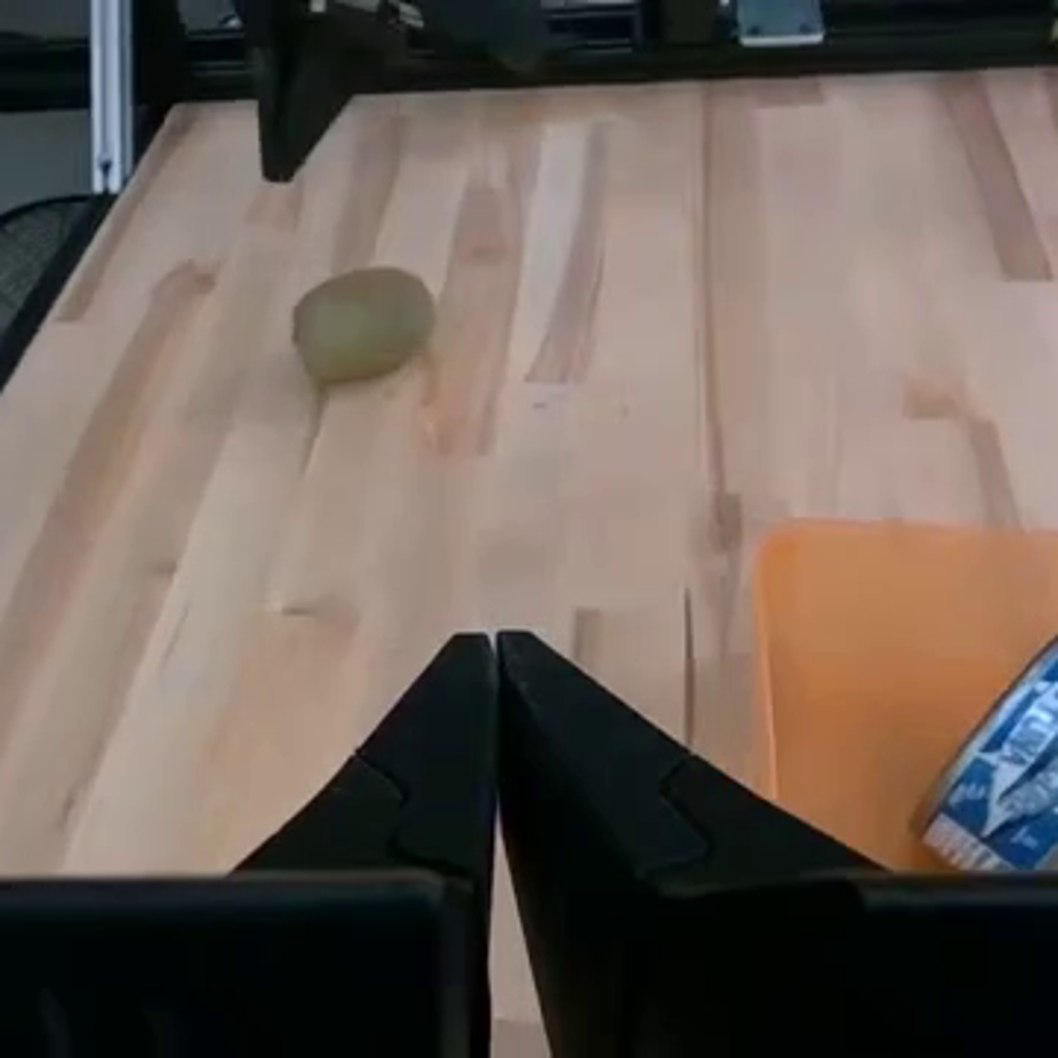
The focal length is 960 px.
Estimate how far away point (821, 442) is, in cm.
42.3
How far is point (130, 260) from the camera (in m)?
0.58
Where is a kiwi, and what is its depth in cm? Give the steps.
Position in the image: (368, 310)
Edges: (295, 346), (432, 301)
Span in pixels = sqrt((432 - 295)^2 + (346 - 301)^2) = 144 px
True span: about 7.2 cm
Distance = focal length * true span / span in pixels = 960 * 7.2 / 144 = 48.0 cm
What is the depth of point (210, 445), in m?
0.47
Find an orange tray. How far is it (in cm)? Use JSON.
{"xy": [909, 612], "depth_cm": 33.9}
